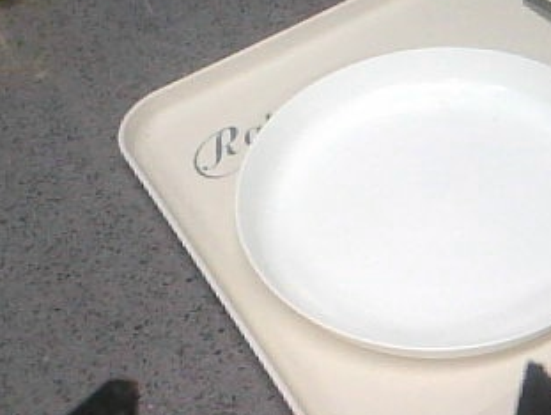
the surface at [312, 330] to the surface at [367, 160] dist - 10.0 cm
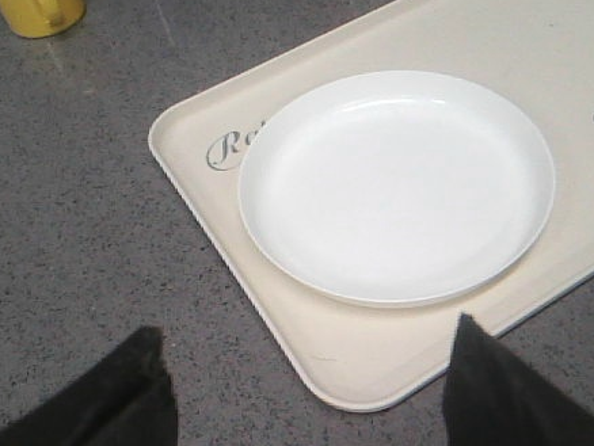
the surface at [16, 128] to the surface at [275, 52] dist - 20.1 cm
